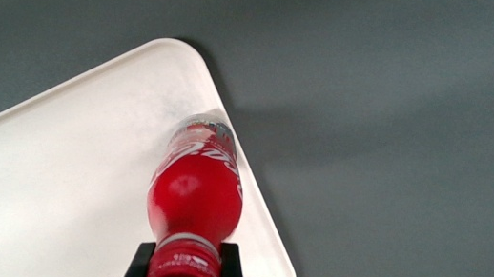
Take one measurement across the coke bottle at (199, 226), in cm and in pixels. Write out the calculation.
True size ~ 4.3 cm
Edges: (150, 225), (236, 228)
Apparent size = sqrt((236 - 150)**2 + (228 - 225)**2) = 86 px
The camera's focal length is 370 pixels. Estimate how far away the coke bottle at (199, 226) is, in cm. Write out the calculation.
Distance = focal length * true size / apparent size = 370 * 4.3 / 86 = 18.5 cm
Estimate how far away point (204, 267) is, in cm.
12.6
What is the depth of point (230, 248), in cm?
14.3
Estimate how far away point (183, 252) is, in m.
0.130
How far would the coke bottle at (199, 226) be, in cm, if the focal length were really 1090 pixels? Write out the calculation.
Distance = focal length * true size / apparent size = 1090 * 4.3 / 86 = 54.5 cm
